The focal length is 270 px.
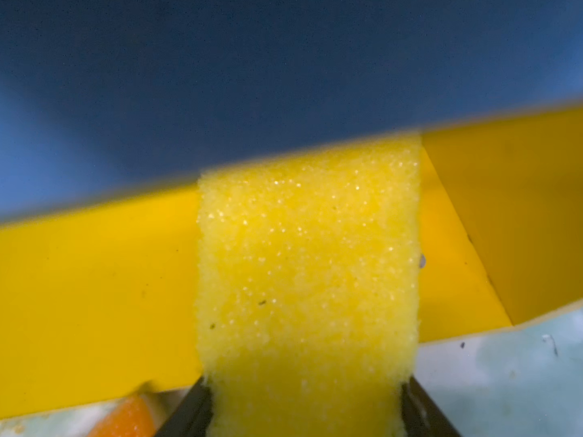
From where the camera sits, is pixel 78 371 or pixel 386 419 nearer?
pixel 386 419

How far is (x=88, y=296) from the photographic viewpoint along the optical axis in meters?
0.149

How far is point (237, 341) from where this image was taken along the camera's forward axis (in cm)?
7.2

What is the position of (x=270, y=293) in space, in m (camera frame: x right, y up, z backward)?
(-0.006, -0.019, -0.073)

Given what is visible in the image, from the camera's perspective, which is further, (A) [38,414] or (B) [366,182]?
(A) [38,414]

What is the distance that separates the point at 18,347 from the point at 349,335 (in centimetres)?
17.3

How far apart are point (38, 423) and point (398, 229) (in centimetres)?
18.3

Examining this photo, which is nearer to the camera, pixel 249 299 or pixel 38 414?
pixel 249 299

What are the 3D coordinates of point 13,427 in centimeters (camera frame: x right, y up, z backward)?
(-13.3, -9.3, -13.1)

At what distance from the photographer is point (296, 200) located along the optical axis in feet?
0.251

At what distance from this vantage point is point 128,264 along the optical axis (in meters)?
0.157

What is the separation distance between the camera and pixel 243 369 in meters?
0.070

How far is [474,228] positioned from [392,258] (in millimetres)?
91

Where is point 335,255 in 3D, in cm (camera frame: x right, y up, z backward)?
(1.2, -0.9, -7.4)

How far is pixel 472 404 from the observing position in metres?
0.116

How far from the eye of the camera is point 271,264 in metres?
0.074

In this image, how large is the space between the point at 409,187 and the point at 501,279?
8.6cm

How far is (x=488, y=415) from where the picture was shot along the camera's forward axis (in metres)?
0.114

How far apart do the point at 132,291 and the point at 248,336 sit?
0.108m

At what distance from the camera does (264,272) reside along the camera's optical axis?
0.074 metres

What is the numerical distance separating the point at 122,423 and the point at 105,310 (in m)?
0.057
